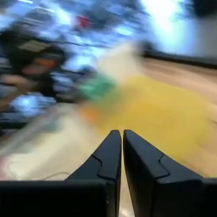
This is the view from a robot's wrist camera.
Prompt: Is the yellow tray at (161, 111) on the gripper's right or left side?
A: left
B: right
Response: B

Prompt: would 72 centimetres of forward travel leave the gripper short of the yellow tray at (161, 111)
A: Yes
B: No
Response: B

